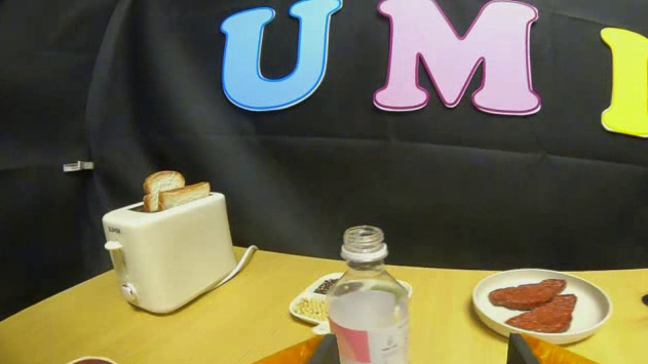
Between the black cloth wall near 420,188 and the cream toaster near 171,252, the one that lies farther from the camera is the black cloth wall.
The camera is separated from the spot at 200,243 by 0.515 meters.
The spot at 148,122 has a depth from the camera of 0.914 meters.
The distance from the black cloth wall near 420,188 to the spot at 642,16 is 0.739 meters.
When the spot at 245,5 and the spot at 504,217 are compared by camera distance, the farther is the spot at 245,5.
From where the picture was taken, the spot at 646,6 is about 0.407 meters away.
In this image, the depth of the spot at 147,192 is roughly 0.513 meters.
